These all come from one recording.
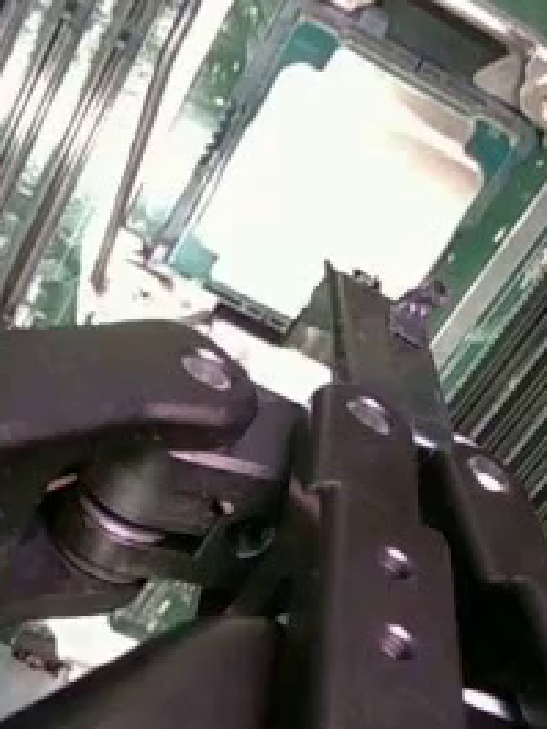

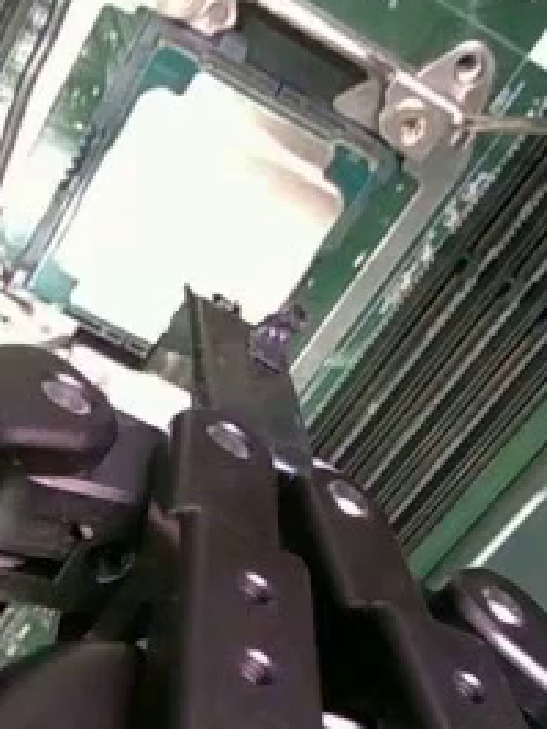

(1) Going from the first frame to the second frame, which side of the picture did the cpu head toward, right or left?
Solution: left
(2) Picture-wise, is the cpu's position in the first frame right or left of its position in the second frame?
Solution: right
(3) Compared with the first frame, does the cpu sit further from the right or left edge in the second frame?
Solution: right
